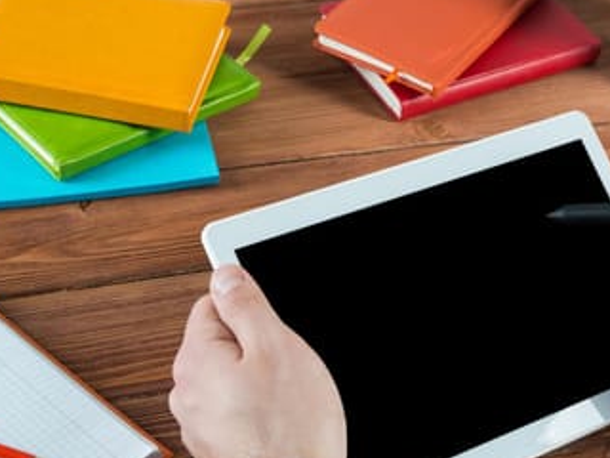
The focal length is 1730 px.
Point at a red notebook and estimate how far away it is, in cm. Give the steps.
Location: (500, 60)
Edges: (378, 96), (591, 33)
Span in the image = √((591 − 378)² + (96 − 33)²) = 222 px
Physical span ≈ 13.8 cm
Depth = focal length × physical span ÷ span in the image = 1730 × 13.8 ÷ 222 = 107.5 cm
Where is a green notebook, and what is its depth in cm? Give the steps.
Location: (115, 138)
Edges: (23, 145), (260, 81)
Span in the image = √((260 − 23)² + (145 − 81)²) = 245 px
Physical span ≈ 13.8 cm
Depth = focal length × physical span ÷ span in the image = 1730 × 13.8 ÷ 245 = 97.4 cm
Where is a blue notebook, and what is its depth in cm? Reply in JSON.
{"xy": [94, 184], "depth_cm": 97.5}
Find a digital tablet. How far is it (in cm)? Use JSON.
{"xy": [466, 308], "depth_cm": 91.5}
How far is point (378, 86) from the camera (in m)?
1.054
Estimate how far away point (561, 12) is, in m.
1.104
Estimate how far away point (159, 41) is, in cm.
101.0
